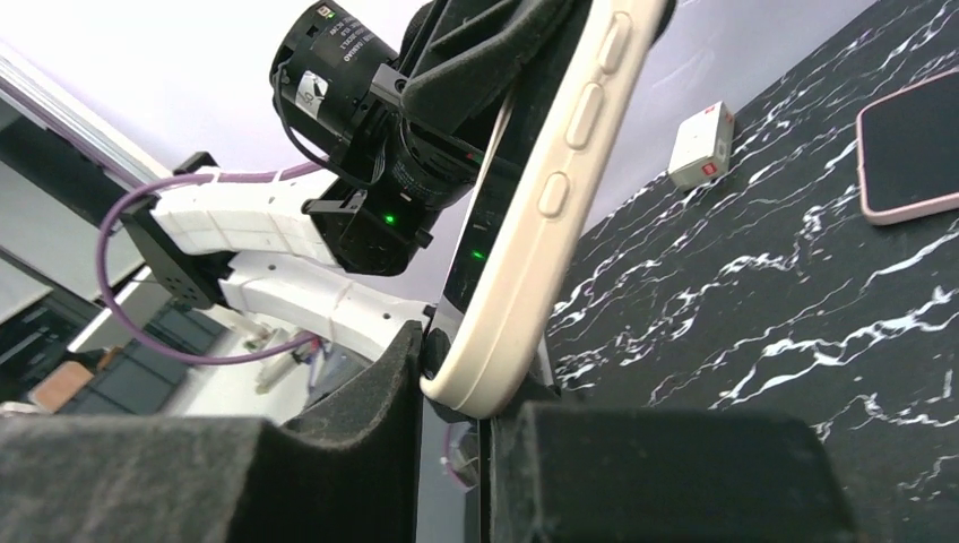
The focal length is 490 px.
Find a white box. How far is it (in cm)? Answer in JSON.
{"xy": [703, 135], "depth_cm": 56.6}
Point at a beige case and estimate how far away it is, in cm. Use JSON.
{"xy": [474, 385], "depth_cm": 9.6}
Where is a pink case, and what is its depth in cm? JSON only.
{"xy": [924, 212], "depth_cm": 33.3}
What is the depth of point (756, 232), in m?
0.446
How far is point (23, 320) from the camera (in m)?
2.437
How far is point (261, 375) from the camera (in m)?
1.389
